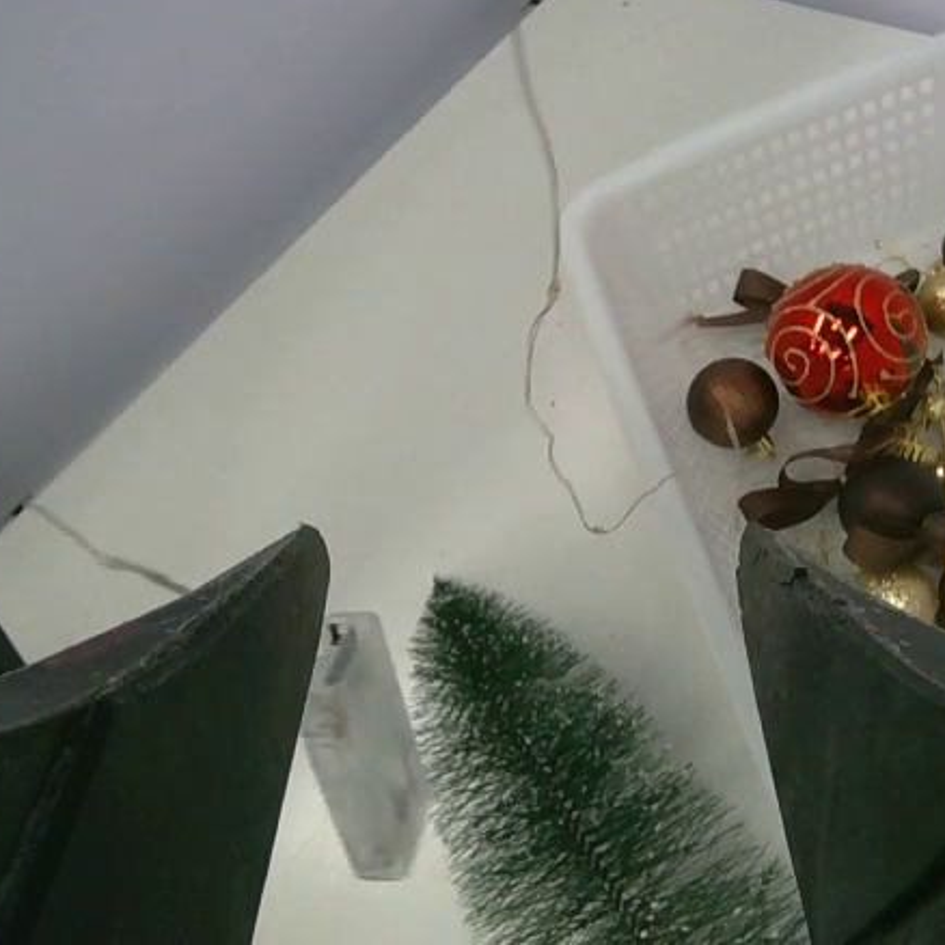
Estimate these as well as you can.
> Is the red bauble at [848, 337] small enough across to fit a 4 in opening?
Yes.
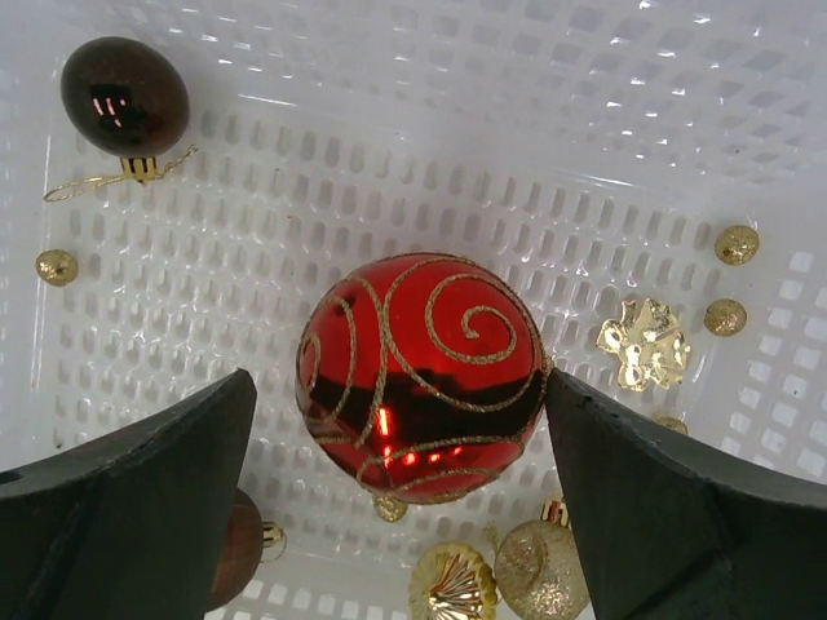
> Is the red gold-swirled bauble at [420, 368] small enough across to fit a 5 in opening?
Yes.
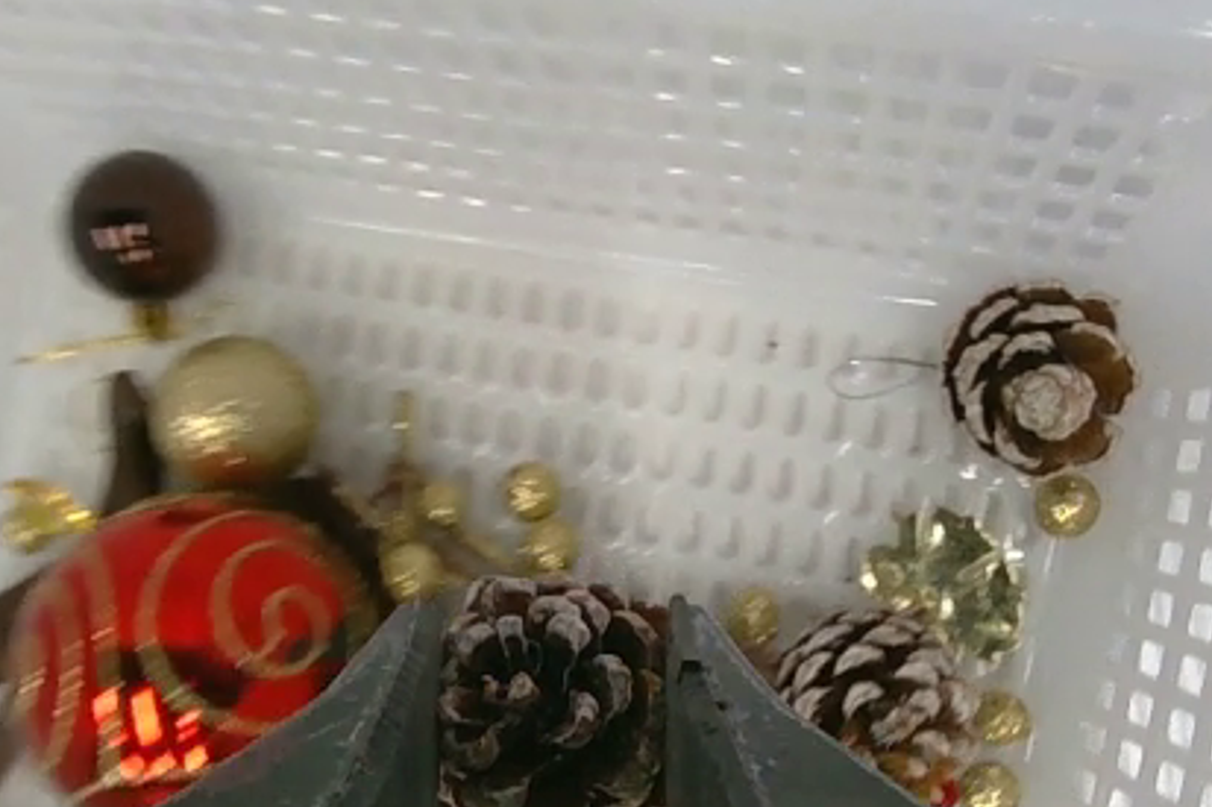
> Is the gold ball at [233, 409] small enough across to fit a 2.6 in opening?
Yes.
